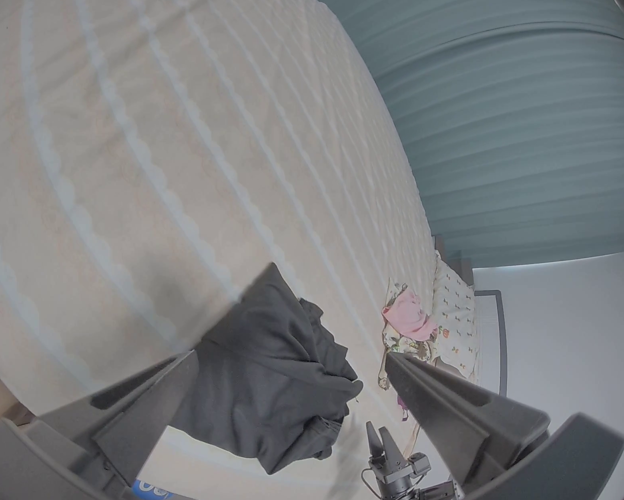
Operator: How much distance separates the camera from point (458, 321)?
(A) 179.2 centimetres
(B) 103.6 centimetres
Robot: (B)
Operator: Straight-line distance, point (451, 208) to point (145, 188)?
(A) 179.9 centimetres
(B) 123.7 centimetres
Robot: (A)
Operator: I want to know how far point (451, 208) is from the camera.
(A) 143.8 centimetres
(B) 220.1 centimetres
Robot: (A)
